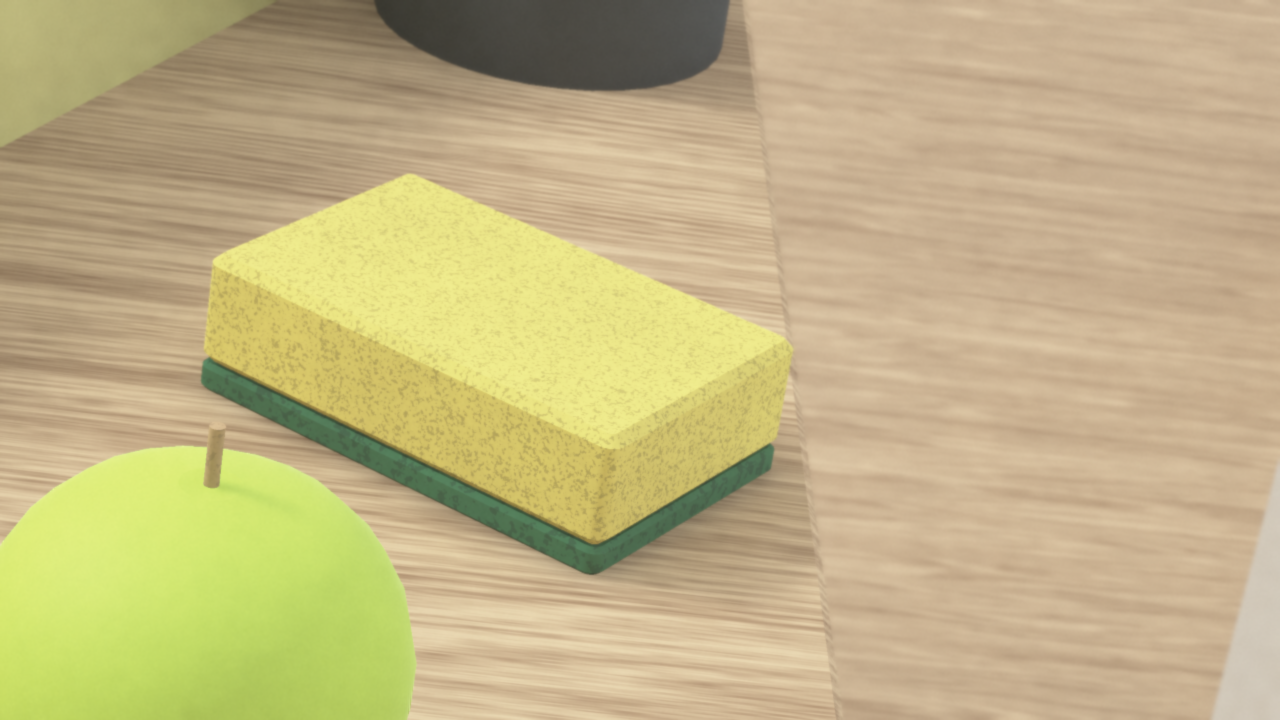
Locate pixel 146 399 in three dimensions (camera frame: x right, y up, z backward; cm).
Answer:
(-9.6, -0.8, -70.0)

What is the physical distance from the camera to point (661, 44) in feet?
2.86

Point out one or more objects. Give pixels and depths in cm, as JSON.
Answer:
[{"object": "sponge", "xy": [496, 369], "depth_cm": 66.9}]

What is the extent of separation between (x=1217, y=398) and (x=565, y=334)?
1.81m

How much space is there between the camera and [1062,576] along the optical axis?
7.212ft

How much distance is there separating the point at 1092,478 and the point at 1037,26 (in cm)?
78.9

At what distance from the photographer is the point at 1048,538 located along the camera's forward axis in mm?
2238

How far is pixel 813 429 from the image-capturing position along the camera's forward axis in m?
2.32

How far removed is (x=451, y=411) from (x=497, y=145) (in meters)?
0.17

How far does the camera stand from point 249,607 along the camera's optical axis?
532 mm

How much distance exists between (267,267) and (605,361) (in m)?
0.07

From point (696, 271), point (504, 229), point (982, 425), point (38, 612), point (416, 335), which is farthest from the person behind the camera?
point (982, 425)

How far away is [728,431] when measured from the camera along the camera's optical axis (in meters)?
0.69

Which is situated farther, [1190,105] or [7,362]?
[1190,105]

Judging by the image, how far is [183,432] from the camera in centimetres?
69.1

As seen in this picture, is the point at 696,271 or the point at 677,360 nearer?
the point at 677,360

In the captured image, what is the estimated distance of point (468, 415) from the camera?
2.195ft

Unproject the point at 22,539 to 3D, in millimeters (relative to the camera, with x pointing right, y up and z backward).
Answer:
(-94, -27, -547)
